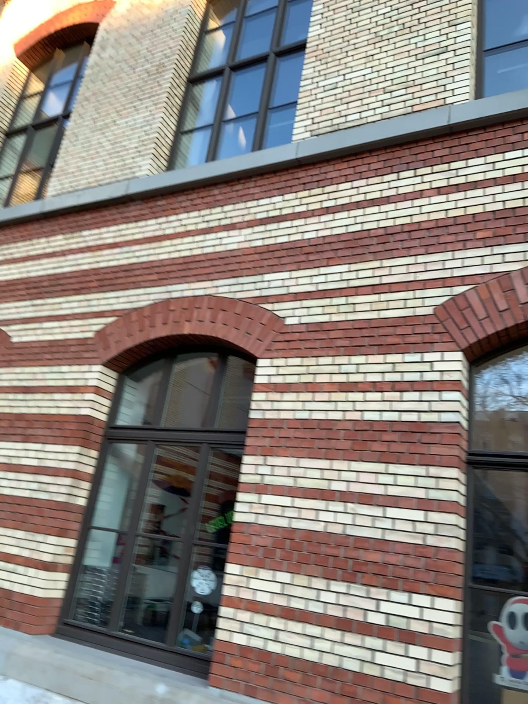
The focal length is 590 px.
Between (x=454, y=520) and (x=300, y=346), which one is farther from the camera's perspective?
(x=300, y=346)

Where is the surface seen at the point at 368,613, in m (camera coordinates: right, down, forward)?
(0.64, 1.64, 3.58)

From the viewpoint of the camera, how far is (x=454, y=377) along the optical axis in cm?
392

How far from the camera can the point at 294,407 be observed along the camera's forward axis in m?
4.33

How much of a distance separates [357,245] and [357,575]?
7.96ft

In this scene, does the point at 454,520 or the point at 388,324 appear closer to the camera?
the point at 454,520

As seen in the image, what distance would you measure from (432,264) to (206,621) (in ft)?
9.94

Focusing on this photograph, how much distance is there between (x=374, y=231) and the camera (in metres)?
4.60

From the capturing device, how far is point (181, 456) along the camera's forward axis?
4961 mm

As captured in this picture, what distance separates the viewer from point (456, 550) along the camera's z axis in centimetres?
353

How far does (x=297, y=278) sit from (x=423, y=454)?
1.76 metres

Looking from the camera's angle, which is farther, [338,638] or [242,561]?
[242,561]

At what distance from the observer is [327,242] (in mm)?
4781

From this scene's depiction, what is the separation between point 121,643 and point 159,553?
0.74m

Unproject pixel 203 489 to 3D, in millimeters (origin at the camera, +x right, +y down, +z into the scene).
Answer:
(-478, 1164, 4707)

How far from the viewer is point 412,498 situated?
3.72 meters

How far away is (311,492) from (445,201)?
236 cm

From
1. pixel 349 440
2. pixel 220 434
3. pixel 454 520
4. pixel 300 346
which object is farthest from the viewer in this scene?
pixel 220 434

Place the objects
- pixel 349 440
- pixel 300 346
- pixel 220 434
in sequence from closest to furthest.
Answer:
pixel 349 440
pixel 300 346
pixel 220 434

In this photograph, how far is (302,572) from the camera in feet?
12.6

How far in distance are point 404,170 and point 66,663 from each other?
4605mm

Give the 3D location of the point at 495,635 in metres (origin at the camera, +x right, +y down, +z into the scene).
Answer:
(1.46, 1.84, 3.70)

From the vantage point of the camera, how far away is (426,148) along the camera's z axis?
4.66 meters
